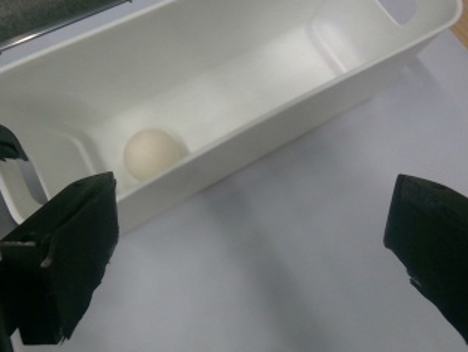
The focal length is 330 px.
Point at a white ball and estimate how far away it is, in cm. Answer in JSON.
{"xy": [154, 151], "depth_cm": 22.2}
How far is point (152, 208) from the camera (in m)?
0.21
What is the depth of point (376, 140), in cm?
26.7
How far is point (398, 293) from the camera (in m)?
0.23
